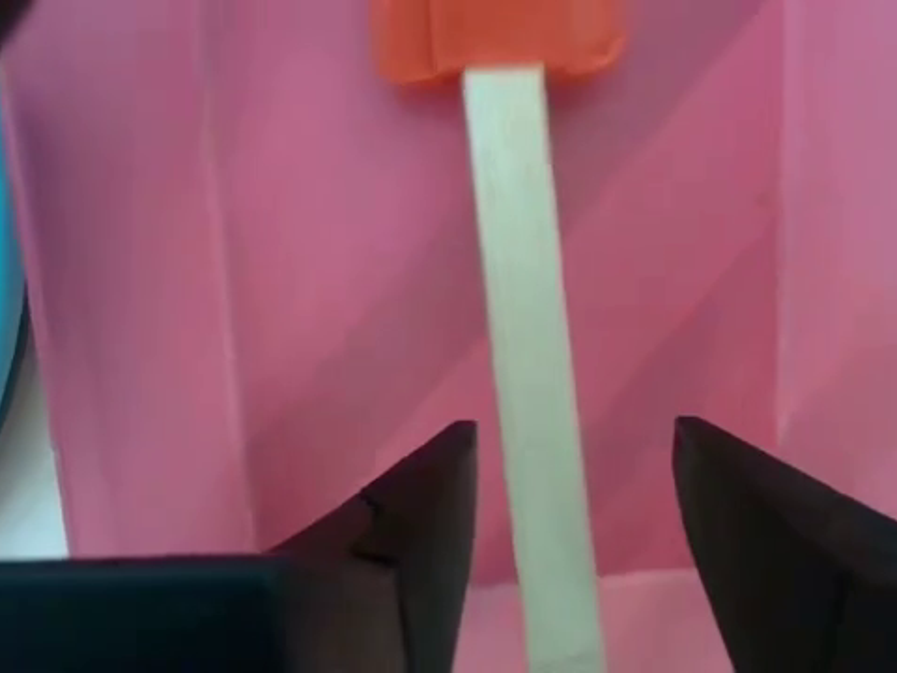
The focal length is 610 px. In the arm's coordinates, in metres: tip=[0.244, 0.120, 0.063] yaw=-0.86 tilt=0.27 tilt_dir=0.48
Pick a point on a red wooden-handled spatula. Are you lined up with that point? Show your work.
Red wooden-handled spatula: at (520, 337)
Spot straight below the gripper: (570, 422)
Error right in the picture ≈ -0.011 m
Error up in the picture ≈ 0.018 m
Picture right, in the arm's axes = (cos(yaw), sin(yaw)) = (cos(-0.86), sin(-0.86)) = (0.652, -0.758)
Picture up, in the arm's axes = (-sin(yaw), cos(yaw)) = (0.758, 0.652)
Move = error right * picture right + error up * picture up = -0.011 * (0.652, -0.758) + 0.018 * (0.758, 0.652) = (0.006, 0.020) m
Target = tip + move = (0.244, 0.120) + (0.006, 0.020) = (0.250, 0.140) m
Distance to move = sqrt(0.006^2 + 0.020^2) = 0.021 m
Lined up (within 0.02 m)? 0.021 >= 0.02, so no
